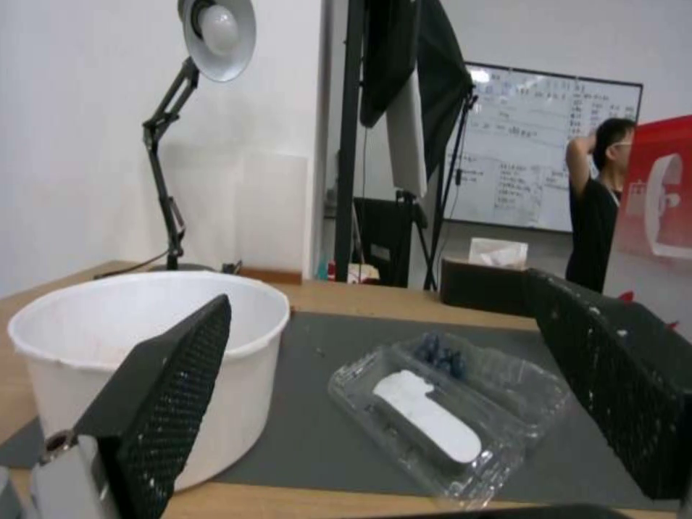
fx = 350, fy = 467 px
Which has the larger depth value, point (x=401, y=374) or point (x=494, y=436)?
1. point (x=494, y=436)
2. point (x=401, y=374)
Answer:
2.
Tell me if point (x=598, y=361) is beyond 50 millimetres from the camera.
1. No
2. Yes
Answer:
2.
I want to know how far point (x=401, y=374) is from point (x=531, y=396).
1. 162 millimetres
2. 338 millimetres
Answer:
1.
